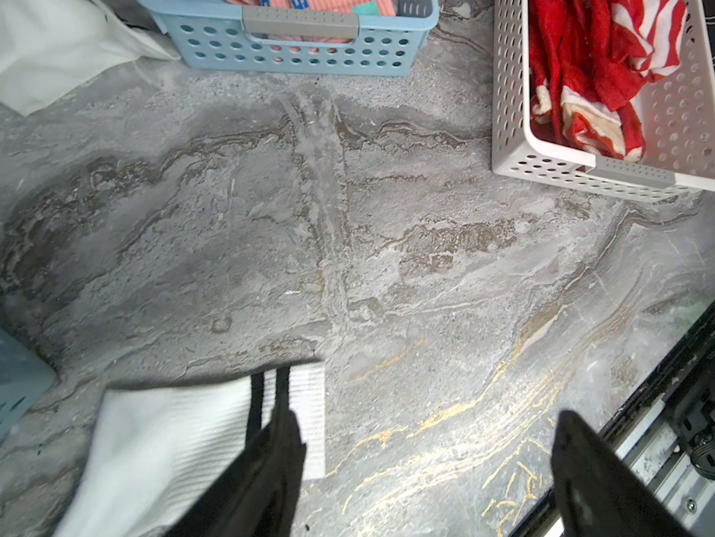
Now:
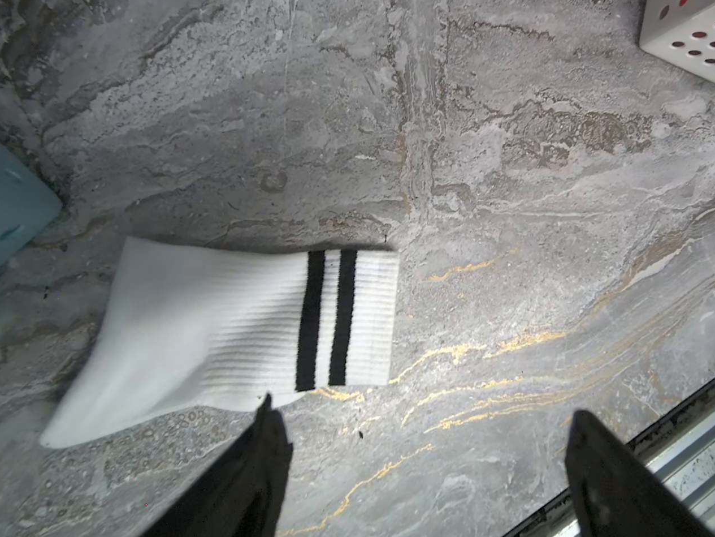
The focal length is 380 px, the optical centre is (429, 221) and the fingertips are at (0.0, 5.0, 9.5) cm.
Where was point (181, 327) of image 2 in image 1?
[149, 458]
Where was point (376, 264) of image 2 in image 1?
[306, 375]
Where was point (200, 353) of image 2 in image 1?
[166, 477]
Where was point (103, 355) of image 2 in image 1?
[85, 495]
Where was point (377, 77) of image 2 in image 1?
[297, 231]
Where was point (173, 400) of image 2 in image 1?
[143, 523]
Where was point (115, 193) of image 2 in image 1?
[97, 357]
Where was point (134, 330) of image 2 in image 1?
[111, 468]
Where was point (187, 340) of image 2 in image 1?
[155, 468]
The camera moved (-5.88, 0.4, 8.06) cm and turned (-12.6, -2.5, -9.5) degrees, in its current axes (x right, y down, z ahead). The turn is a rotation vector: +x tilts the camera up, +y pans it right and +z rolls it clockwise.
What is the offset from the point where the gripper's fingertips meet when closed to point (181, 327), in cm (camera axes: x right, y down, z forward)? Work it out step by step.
Match in image 1: (149, 458)
Lens distortion: small, but non-square pixels can throw off triangulation
Estimated depth ≈ 19.2 cm
Right of the camera ≈ -12.6 cm
Down from the camera ≈ 5.1 cm
Offset = (right, down, depth) - fingertips = (-12.6, 5.1, 19.2) - (0.0, 5.0, 9.5) = (-12.6, 0.1, 9.7) cm
Between the fingers? no
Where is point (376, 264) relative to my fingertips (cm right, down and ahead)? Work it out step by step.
Match in image 1: (306, 375)
Lens distortion: small
Corrected for the turn = (306, 375) rotated by (12.6, 2.5, 9.5) degrees = (315, 264)
Disparity in x = 315 - 376 = -61 px
Pixels from centre = 315 - 429 = -114 px
Depth = (focal length × move right - pixels from centre × move ahead) / disparity = (380 × (-5.88) - (-114) × 8.06) / (-61) = (-2234.4 - (-918.84)) / (-61) = -1315.56 / (-61) = 21.6 cm
Right of the camera = (x - centre x) × depth / focal length = (376 - 429) × 21.6 / 380 = -3.0 cm
Down from the camera = (y - centre y) × depth / focal length = (264 - 221) × 21.6 / 380 = 2.4 cm
Offset = (right, down, depth) - fingertips = (-3.0, 2.4, 21.6) - (0.0, 5.0, 9.5) = (-3.0, -2.6, 12.1) cm
Between the fingers? no
